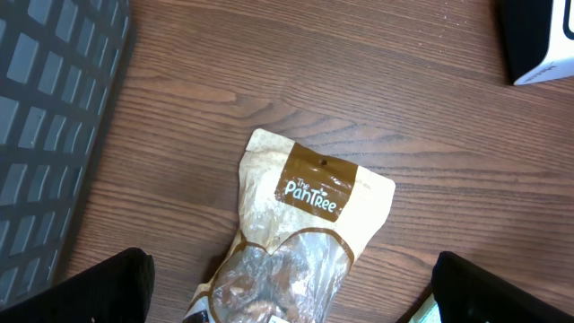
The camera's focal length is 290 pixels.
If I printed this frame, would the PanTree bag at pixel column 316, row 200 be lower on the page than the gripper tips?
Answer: no
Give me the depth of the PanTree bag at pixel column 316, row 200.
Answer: 27.5 cm
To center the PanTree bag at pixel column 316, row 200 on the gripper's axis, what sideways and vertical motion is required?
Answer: right: 2.7 cm, then down: 8.2 cm
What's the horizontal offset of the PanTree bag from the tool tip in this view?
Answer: right: 2.7 cm
